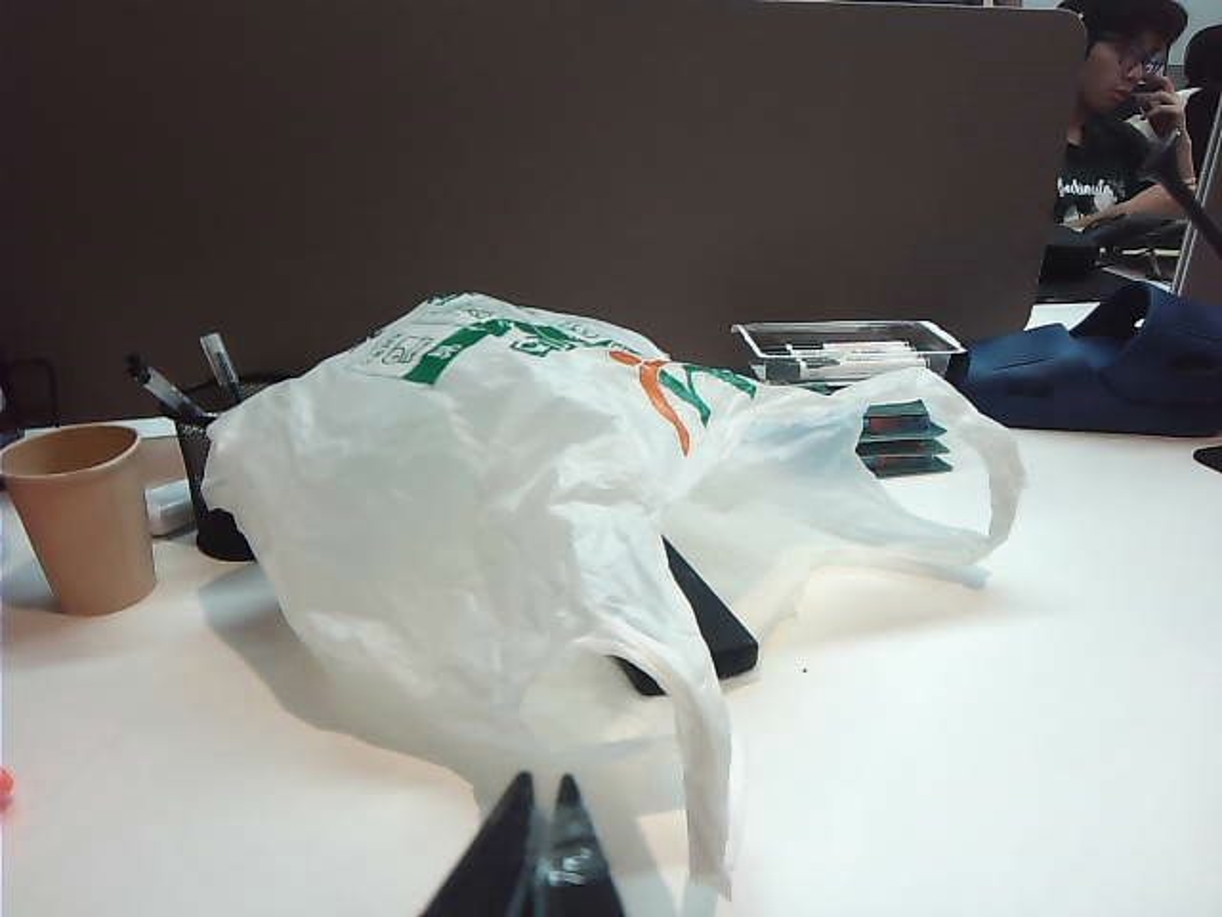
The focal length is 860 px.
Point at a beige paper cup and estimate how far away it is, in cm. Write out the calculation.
Position in the image: (73, 482)
Edges: (66, 428), (88, 614)
Size in the image = √((88 - 66)² + (614 - 428)²) = 187 px
Real size ≈ 11.0 cm
Distance from the camera = focal length · real size / size in the image = 860 · 11.0 / 187 = 50.6 cm
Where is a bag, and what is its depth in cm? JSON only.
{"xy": [455, 497], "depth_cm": 38.7}
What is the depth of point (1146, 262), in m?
1.457
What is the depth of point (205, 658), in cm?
46.9
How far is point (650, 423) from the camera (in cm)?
38.9
